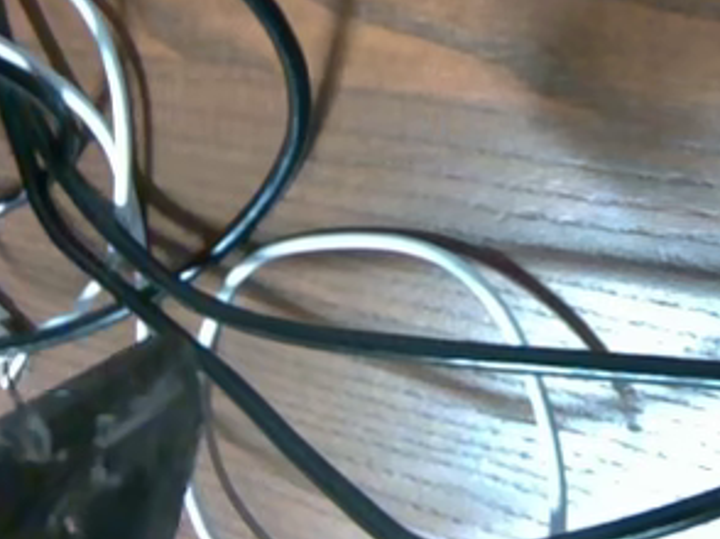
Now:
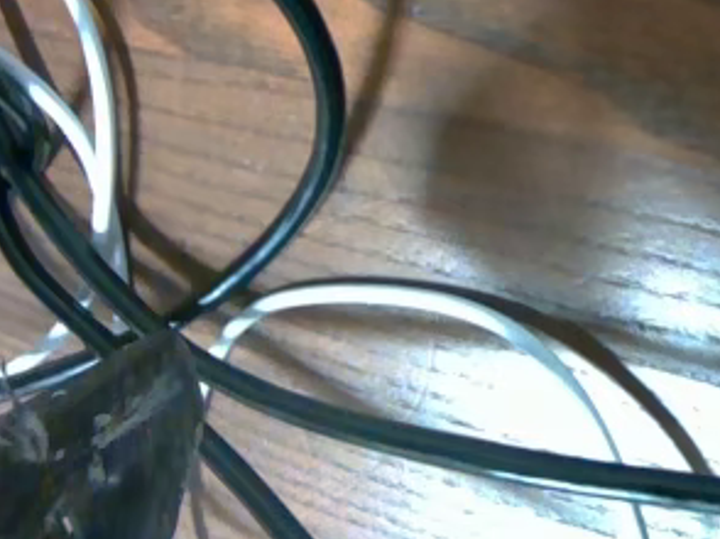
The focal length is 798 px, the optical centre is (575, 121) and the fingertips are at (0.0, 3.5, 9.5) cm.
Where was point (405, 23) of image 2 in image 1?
[353, 21]
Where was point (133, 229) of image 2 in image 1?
[151, 202]
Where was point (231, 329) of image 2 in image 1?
[231, 279]
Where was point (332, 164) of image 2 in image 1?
[303, 140]
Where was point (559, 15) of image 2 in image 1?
[470, 8]
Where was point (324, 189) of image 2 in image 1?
[298, 161]
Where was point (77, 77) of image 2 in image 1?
[99, 83]
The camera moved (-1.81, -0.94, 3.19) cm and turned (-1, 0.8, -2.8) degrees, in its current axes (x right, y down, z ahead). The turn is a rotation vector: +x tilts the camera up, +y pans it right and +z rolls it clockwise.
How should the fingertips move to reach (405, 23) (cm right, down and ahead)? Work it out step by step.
Same point in image 1: (353, 21)
Lens distortion: small
With the camera's turn undone = (353, 21) rotated by (1, -0.8, 2.8) degrees = (346, -5)
Parallax in x = 346 − 405 = -59 px
Pixels from centre = 346 − 575 = -229 px
Depth = (focal length × move right − pixels from centre × move ahead) / parallax = (798 × (-1.81) − (-229) × 3.19) / (-59) = (-1444.38 − (-730.51)) / (-59) = -713.87 / (-59) = 12.1 cm
Right of the camera = (x − centre x) × depth / focal length = (405 − 575) × 12.1 / 798 = -2.6 cm
Down from the camera = (y − centre y) × depth / focal length = (23 − 121) × 12.1 / 798 = -1.5 cm
From the fingertips = (right, down, depth) − fingertips = (-2.6, -1.5, 12.1) − (0.0, 3.5, 9.5) = (-2.6, -5.0, 2.6) cm
Would the fingertips close on that exact spot? no
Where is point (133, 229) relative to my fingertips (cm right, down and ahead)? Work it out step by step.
Same point in image 1: (151, 202)
Lens distortion: small
With the camera's turn undone = (151, 202) rotated by (1, -0.8, 2.8) degrees = (134, 167)
Parallax in y = 167 − 229 = -62 px
Pixels from centre = 167 − 121 = 46 px
Depth = (focal length × move down − pixels from centre × move ahead) / parallax = (798 × (-0.94) − 46 × 3.19) / (-62) = (-750.12 − 146.74) / (-62) = -896.86 / (-62) = 14.5 cm
Right of the camera = (x − centre x) × depth / focal length = (133 − 575) × 14.5 / 798 = -8.0 cm
Down from the camera = (y − centre y) × depth / focal length = (229 − 121) × 14.5 / 798 = 2.0 cm
From the fingertips = (right, down, depth) − fingertips = (-8.0, 2.0, 14.5) − (0.0, 3.5, 9.5) = (-8.0, -1.5, 5.0) cm
Would the fingertips close on that exact spot? no
